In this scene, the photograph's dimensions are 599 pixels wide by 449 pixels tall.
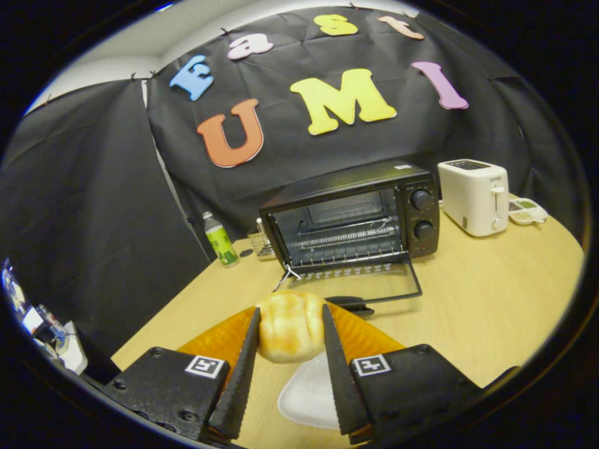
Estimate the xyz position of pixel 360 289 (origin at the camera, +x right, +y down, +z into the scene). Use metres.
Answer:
(0.112, 0.134, 0.344)

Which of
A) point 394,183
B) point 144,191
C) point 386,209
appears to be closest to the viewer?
point 394,183

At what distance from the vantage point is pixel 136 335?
304 mm

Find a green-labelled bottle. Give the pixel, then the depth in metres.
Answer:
(219, 240), 0.570 metres

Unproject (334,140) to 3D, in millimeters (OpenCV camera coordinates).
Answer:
(125, -344, 666)

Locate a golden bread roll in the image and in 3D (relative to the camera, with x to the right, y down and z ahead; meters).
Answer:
(290, 324), at (-0.005, 0.073, 0.115)

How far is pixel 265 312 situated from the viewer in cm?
12.9

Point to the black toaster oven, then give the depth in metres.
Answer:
(355, 215), 0.582 metres

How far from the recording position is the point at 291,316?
0.399 ft

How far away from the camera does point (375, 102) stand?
0.589 m

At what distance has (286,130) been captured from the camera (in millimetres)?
689

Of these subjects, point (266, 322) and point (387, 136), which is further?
point (387, 136)

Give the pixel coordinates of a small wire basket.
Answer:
[260,242]

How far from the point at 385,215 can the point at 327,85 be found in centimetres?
61.1

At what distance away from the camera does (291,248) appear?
0.447m

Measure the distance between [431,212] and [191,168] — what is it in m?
0.901

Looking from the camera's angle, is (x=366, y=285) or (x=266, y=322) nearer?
(x=266, y=322)

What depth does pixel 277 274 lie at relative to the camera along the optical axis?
0.483 metres

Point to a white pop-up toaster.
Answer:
(473, 196)

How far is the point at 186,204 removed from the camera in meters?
0.876

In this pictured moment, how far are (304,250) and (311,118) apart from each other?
1.805 ft

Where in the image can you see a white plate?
[311, 399]

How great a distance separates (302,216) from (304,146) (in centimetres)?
33.2
